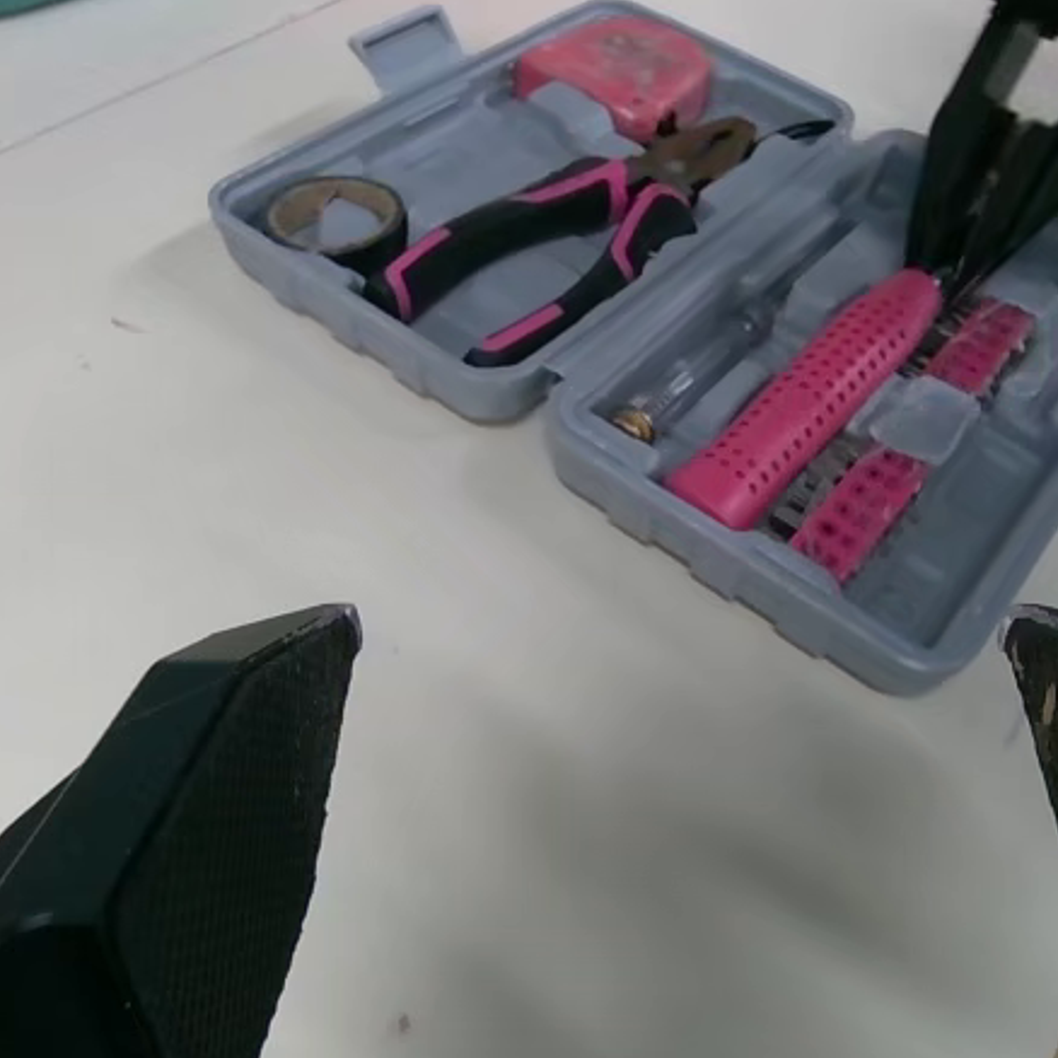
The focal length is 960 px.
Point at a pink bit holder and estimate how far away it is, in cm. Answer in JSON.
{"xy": [897, 464], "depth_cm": 24.4}
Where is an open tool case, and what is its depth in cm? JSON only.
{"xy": [791, 629], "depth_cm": 22.4}
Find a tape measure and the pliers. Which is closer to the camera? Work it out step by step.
Tape measure: at (607, 64), depth ≈ 34.1 cm
Pliers: at (520, 225), depth ≈ 29.1 cm
Depths: 29.1 < 34.1
Answer: pliers
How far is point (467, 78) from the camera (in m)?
0.334
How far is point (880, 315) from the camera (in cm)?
27.3
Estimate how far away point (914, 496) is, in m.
0.244
